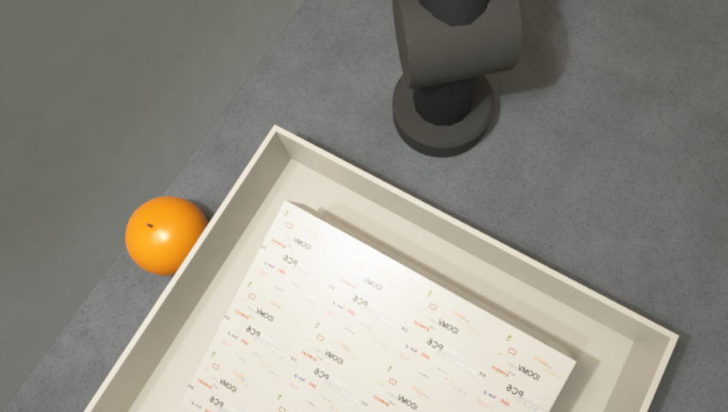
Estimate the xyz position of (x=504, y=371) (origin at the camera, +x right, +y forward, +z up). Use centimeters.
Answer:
(11.0, 41.4, -12.9)

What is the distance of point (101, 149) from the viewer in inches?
36.67

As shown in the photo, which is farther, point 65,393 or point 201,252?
point 65,393

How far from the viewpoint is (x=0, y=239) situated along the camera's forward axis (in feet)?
2.741

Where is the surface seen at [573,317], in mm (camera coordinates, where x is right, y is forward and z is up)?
(203, 513, -108)

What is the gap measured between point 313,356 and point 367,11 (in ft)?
1.335

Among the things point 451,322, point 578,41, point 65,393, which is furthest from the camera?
point 578,41

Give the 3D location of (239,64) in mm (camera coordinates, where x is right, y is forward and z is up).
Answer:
(-277, 1174, 313)

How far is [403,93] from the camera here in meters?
0.558

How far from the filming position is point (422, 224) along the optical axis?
533mm

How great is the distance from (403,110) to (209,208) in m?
0.233

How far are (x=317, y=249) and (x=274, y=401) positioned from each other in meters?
0.134

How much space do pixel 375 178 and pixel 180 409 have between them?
0.294m

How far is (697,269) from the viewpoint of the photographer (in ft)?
1.704

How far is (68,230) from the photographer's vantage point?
0.961 m

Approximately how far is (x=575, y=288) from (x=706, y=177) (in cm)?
21.9

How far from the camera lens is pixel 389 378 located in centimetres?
43.1

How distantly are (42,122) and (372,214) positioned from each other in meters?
0.559

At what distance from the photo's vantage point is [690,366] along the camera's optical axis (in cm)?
49.5

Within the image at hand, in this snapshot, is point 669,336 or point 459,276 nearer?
point 669,336

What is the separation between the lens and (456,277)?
532 millimetres

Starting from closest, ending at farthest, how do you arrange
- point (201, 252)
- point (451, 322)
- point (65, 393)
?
point (451, 322)
point (201, 252)
point (65, 393)

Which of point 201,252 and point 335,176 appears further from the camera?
point 335,176
